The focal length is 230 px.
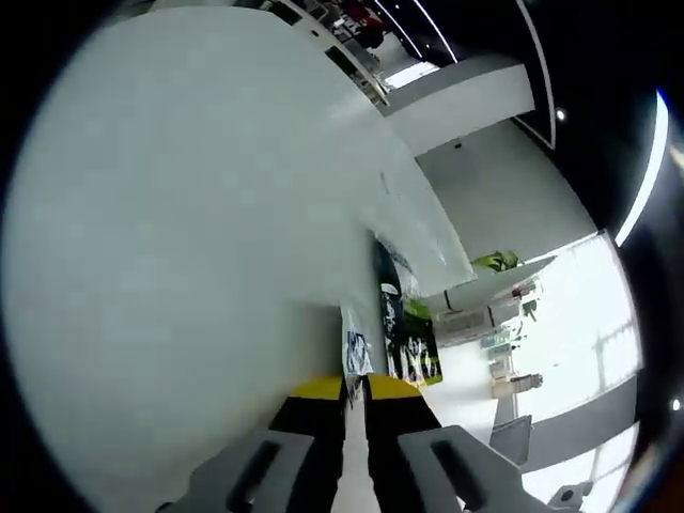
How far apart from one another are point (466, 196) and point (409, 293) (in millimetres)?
2847

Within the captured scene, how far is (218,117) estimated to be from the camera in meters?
0.103

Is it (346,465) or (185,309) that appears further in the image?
(346,465)

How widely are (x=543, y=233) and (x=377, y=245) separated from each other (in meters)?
2.703

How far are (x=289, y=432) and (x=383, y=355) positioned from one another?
116mm

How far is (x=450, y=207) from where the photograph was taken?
8.592ft

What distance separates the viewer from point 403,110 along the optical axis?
75.54 inches

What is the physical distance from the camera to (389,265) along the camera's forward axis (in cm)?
21.2

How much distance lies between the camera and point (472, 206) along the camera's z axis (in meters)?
2.436

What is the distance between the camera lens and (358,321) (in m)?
0.150

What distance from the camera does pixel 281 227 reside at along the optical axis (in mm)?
126

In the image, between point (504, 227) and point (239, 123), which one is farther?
point (504, 227)

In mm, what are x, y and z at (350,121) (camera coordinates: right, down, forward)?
(-4, -254, 322)

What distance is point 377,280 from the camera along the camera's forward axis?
0.198 meters

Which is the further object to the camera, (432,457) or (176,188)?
(176,188)

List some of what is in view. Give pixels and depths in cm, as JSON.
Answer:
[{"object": "dark green flat packet", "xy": [408, 332], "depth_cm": 20.2}, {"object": "thin white sachet", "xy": [357, 351], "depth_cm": 12.5}, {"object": "white table", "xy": [192, 235], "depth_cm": 7.9}]

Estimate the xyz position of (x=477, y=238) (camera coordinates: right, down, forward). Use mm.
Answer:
(1454, -375, 2328)

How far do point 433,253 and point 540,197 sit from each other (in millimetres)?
2708
